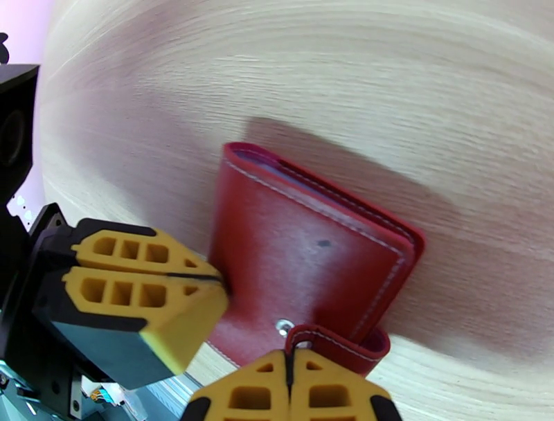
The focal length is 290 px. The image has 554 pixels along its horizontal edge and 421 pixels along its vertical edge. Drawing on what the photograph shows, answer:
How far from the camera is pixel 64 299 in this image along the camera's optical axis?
0.243ft

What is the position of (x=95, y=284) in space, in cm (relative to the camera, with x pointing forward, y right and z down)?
(8.8, -7.1, 2.5)

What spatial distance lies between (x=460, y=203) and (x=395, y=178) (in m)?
0.022

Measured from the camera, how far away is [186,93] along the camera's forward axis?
4.81 inches

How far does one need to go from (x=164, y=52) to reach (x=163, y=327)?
132 millimetres

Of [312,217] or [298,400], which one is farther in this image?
[312,217]

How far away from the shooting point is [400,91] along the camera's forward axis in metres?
0.074

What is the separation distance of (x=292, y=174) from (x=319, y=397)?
0.070 m

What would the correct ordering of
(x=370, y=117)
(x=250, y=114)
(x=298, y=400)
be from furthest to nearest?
(x=250, y=114) > (x=370, y=117) > (x=298, y=400)

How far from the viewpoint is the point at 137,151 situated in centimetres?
16.1

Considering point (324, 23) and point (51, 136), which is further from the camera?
point (51, 136)

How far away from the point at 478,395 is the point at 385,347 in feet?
0.177

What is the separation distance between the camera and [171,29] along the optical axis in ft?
0.385

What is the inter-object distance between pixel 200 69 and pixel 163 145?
1.89 inches

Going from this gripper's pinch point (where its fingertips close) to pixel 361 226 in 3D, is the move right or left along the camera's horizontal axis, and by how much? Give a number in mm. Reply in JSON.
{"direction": "right", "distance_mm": 17}

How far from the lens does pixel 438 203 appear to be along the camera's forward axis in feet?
0.256

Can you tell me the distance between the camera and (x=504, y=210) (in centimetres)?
6.6

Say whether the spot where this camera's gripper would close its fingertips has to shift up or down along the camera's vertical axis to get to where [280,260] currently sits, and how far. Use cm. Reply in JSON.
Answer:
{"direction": "up", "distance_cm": 3.5}

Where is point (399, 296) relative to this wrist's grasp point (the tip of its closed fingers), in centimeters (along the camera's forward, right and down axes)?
(0.3, 3.6, -2.2)

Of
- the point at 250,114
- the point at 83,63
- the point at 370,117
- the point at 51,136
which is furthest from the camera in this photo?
the point at 51,136

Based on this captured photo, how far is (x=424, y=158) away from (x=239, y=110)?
2.78 inches

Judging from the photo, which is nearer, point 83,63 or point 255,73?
point 255,73

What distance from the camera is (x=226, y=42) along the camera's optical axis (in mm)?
102

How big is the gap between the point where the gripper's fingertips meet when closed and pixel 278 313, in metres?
0.020

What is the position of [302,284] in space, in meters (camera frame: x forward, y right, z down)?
(0.092, 0.005, 0.021)

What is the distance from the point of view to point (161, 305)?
101mm

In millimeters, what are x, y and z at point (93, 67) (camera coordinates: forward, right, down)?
(181, -170, -131)
